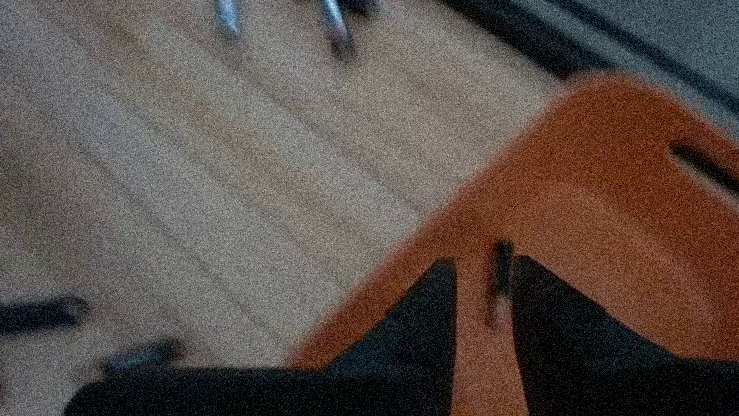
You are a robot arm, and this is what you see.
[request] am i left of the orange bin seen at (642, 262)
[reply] yes
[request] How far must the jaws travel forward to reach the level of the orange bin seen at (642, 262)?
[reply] That'd be 10.9cm.
